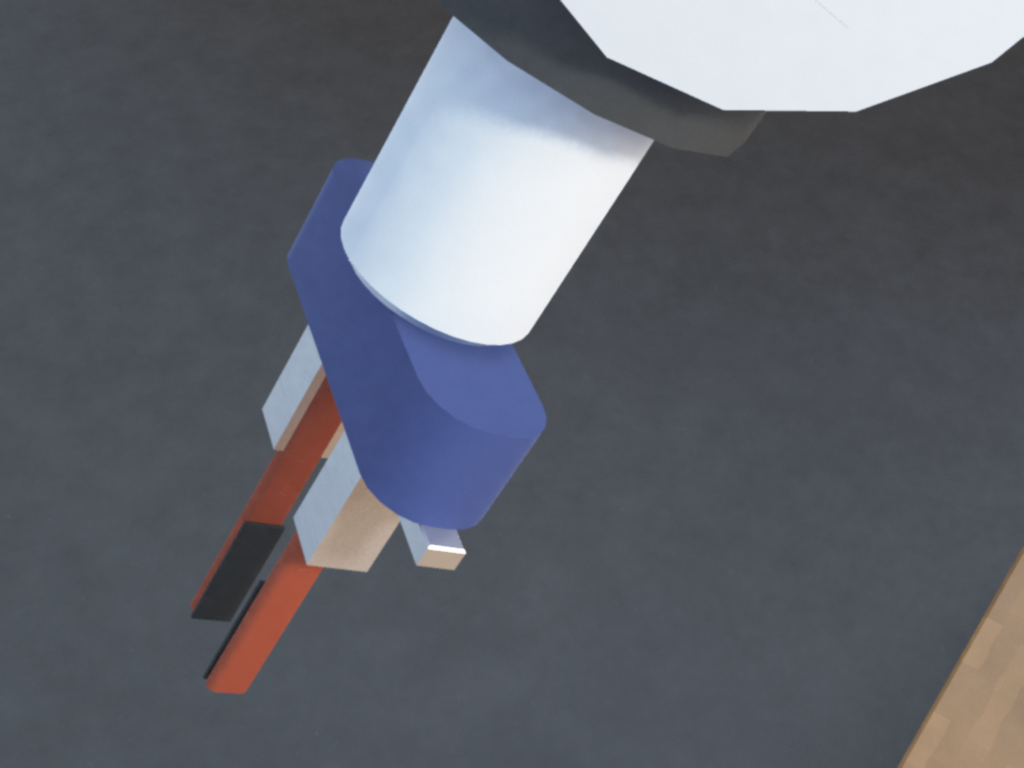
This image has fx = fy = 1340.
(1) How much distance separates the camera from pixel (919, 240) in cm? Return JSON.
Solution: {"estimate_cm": 208.4}
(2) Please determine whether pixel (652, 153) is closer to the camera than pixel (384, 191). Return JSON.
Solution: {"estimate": false}
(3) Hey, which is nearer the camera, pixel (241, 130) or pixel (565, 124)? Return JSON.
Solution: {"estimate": "pixel (565, 124)"}
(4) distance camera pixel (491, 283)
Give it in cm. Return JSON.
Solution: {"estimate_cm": 26.5}
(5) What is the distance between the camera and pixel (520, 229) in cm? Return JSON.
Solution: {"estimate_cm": 25.8}
